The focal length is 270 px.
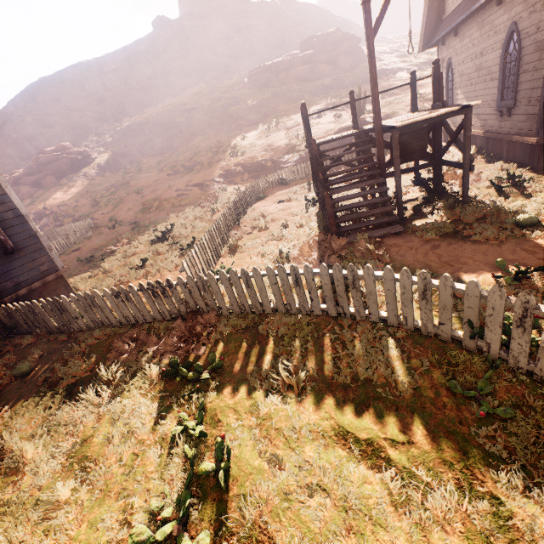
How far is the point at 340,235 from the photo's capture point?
23.4ft

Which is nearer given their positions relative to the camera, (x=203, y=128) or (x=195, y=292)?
(x=195, y=292)

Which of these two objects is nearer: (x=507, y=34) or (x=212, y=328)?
(x=212, y=328)

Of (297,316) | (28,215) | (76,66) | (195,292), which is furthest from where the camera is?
(76,66)

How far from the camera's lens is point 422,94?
75.5 feet

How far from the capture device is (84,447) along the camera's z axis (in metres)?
3.75

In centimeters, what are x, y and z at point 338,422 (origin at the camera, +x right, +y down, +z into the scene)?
(75, 170, 306)

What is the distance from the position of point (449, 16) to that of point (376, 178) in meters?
11.4

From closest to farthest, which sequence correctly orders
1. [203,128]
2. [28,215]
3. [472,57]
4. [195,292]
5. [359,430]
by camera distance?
[359,430] → [195,292] → [28,215] → [472,57] → [203,128]

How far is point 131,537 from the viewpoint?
231cm

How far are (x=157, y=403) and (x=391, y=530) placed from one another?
128 inches

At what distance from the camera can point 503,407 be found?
2.61 meters

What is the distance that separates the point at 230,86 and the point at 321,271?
52565mm

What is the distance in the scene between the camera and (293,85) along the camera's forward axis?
3806 cm

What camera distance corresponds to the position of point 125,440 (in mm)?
3469

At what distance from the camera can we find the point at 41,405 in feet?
16.1

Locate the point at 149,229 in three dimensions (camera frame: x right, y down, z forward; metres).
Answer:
(-7.42, -2.59, 16.44)

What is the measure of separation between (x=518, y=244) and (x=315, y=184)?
6.59 metres

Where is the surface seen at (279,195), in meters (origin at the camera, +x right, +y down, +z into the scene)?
(0.41, -4.31, 15.40)

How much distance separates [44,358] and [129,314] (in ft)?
7.20

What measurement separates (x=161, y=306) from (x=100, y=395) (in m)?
1.97

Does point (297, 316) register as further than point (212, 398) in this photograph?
Yes

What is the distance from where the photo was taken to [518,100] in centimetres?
834
